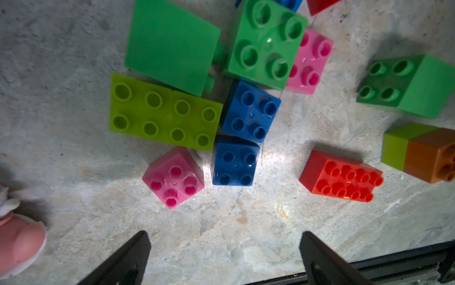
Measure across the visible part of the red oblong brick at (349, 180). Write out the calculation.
Actual size ≈ 6.9 cm
Endpoints: (304, 168), (375, 188)
Size in pixels = sqrt((375 - 304)^2 + (188 - 168)^2) = 74 px
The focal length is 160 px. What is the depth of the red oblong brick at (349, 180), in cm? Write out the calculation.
Depth = focal length * actual size / size in pixels = 160 * 6.9 / 74 = 14.9 cm
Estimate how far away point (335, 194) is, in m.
0.141
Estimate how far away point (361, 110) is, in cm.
14.4
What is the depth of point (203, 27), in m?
0.076
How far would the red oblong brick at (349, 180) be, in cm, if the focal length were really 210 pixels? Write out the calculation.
Depth = focal length * actual size / size in pixels = 210 * 6.9 / 74 = 19.6 cm
